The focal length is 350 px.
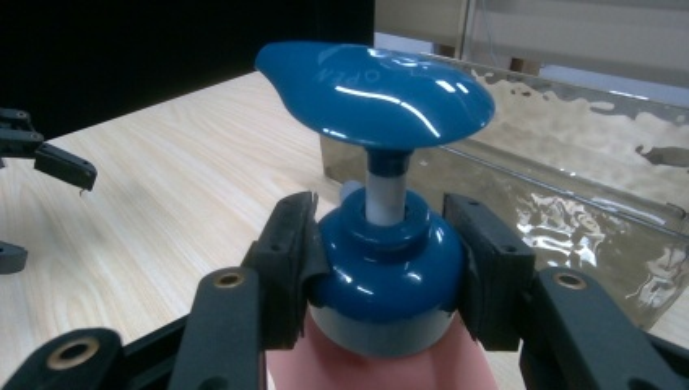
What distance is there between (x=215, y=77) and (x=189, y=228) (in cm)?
99.6

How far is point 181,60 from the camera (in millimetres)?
1032

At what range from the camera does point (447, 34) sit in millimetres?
1613

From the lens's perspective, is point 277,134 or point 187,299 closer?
point 187,299

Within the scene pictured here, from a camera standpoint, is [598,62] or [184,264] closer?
[184,264]

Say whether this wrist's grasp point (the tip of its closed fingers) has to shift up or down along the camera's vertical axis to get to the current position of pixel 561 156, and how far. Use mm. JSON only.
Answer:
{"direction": "up", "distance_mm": 41}

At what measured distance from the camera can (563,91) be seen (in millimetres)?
295

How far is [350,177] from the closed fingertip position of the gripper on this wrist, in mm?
197

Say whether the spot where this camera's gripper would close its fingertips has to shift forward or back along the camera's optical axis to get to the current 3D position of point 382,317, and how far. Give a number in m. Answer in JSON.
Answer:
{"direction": "back", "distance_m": 0.046}

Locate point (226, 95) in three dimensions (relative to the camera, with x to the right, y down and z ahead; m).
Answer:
(-0.170, -0.144, 0.509)

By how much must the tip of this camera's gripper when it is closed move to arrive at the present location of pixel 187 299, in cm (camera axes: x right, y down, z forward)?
(-11.3, 6.3, 12.2)

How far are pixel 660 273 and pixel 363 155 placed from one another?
18.8 cm

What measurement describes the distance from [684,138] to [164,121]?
51.7 cm

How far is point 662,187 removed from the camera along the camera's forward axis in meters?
0.273

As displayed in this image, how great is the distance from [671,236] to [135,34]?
1103 millimetres

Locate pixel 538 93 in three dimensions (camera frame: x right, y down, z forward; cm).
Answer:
(17.1, -8.9, 30.9)

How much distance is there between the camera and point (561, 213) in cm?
18.4

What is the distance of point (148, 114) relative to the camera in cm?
47.2

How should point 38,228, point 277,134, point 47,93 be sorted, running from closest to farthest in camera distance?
point 38,228, point 277,134, point 47,93

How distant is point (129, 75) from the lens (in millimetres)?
926

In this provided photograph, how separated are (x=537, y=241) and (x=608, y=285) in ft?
0.132

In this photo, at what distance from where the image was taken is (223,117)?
45.1 centimetres

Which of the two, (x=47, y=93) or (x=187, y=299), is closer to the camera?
(x=187, y=299)

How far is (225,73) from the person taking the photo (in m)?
1.173

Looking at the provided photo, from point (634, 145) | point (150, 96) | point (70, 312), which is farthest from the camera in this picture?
point (150, 96)

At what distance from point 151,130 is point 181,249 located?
229 mm

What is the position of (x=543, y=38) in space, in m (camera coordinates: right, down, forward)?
(0.774, -0.608, 1.360)
